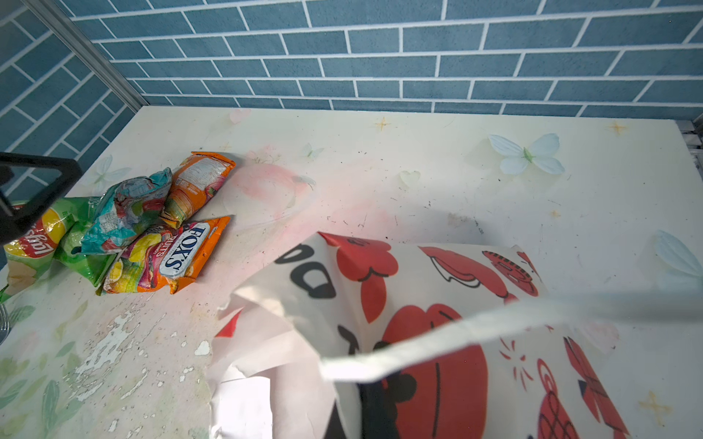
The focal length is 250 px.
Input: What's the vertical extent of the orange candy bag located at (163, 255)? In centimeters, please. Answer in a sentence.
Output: Its top is 5.9 centimetres up.
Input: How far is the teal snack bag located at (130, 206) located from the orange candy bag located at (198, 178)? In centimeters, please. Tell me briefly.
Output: Somewhere around 10.3 centimetres.
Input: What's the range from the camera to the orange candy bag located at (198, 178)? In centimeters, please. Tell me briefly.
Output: 40.7 centimetres or so.
